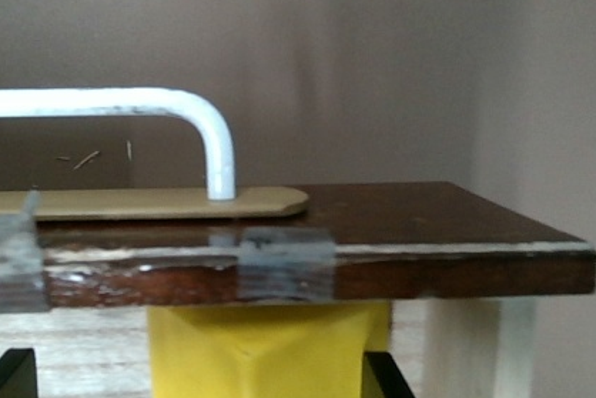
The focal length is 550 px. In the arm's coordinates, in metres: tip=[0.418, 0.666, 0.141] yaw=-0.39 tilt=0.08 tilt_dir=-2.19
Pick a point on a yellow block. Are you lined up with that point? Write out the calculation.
Yellow block: at (257, 397)
Spot straight below the gripper: (203, 365)
Gap right in the image ≈ 0.015 m
Gap up in the image ≈ 0.003 m
Image right, in the arm's axes = (cos(yaw), sin(yaw)) = (cos(-0.39), sin(-0.39)) = (0.925, -0.380)
Image up, in the arm's axes = (-sin(yaw), cos(yaw)) = (0.380, 0.925)
Move = gap right × image right + gap up × image up = 0.015 × (0.925, -0.380) + 0.003 × (0.380, 0.925) = (0.015, -0.003) m
Target = tip + move = (0.418, 0.666) + (0.015, -0.003) = (0.433, 0.663) m
Distance to move = √(0.015² + (-0.003)²) = 0.015 m
Lined up (within 0.02 m)? 0.015 < 0.02, so yes
